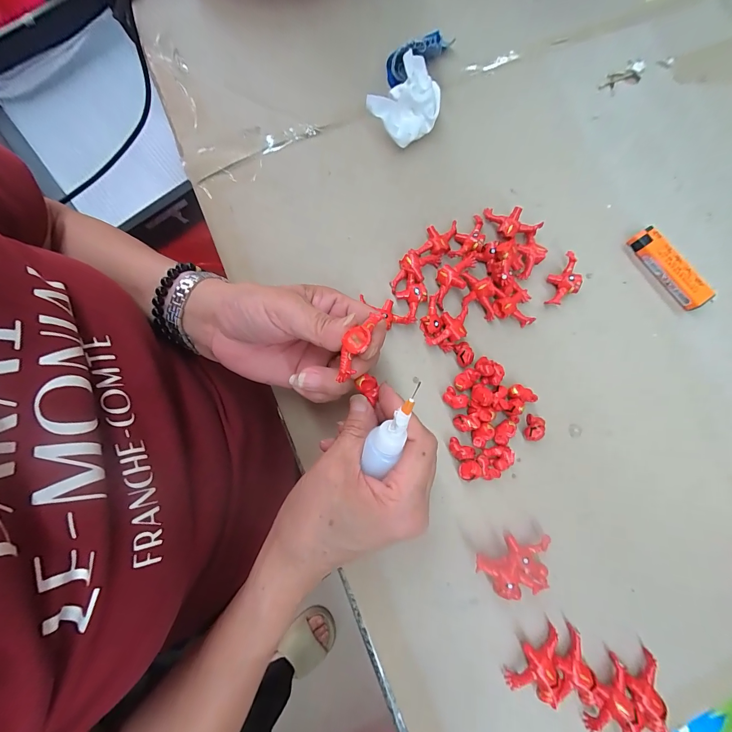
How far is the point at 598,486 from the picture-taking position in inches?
10.81

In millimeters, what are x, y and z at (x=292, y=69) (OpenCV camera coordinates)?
(-75, -300, 348)

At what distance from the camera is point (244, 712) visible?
8.12 inches

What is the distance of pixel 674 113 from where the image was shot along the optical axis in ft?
1.058

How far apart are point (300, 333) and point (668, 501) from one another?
0.314 meters

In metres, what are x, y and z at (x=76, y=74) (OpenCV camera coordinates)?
(-0.511, -0.514, 0.606)

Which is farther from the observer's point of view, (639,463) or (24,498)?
(639,463)

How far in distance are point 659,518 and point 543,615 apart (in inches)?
4.72

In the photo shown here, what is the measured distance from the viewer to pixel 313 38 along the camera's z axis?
357 mm

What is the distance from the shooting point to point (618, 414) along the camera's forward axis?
0.282 meters

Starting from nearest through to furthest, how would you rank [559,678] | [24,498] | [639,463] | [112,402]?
[24,498], [112,402], [559,678], [639,463]

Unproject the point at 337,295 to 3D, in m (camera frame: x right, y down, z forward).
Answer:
(-0.020, -0.050, 0.243)

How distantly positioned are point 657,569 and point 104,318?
430 millimetres

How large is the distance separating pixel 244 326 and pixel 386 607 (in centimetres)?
23.7

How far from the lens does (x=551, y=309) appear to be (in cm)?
29.8

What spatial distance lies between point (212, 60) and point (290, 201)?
18.1 centimetres

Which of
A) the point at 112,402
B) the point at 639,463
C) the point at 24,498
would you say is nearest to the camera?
the point at 24,498

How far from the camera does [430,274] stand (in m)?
0.312

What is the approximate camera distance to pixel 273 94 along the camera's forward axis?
0.337 m

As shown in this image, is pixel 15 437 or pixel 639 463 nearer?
pixel 15 437

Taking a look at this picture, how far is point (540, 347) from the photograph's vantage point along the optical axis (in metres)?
0.293

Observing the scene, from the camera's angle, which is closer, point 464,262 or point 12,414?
point 12,414

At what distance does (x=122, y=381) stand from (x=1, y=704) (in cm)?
14.2
